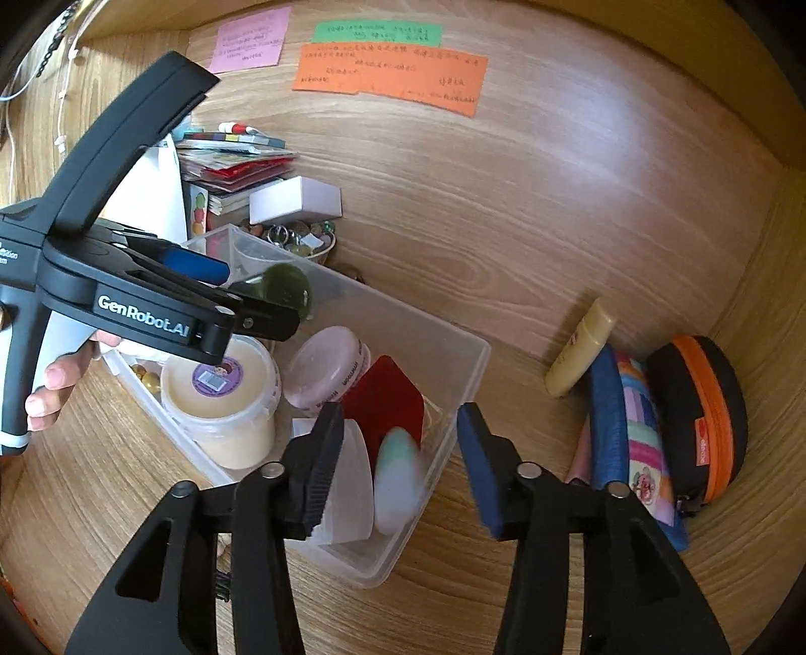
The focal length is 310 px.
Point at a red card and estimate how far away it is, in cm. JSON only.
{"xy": [393, 403], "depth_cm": 18.0}
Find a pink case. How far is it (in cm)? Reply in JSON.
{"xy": [328, 368], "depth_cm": 17.6}
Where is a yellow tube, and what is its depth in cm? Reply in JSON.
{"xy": [580, 353], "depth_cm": 24.5}
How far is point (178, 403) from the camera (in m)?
0.123
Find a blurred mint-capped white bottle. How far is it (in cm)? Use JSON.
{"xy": [398, 479], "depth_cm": 12.1}
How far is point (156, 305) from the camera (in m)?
0.080
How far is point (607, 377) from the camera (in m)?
0.225
